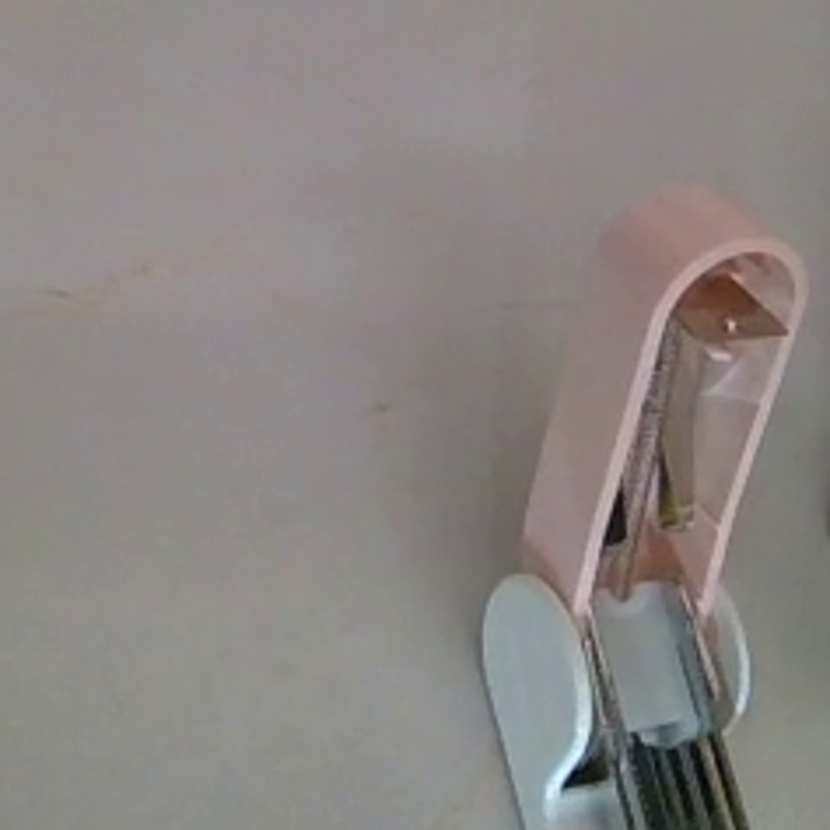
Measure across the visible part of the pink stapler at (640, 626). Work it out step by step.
Actual span ≈ 3.4 cm
Endpoints: (485, 625), (737, 627)
Span in the image = √((737 − 485)² + (627 − 625)²) = 252 px
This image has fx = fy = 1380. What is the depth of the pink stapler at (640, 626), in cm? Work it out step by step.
Distance from the camera = focal length × actual span ÷ span in the image = 1380 × 3.4 ÷ 252 = 18.6 cm
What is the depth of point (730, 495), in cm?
17.7
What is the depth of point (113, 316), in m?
0.21
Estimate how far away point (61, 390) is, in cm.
19.8
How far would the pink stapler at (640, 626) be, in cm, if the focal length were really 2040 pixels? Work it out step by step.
Distance from the camera = focal length × actual span ÷ span in the image = 2040 × 3.4 ÷ 252 = 27.5 cm
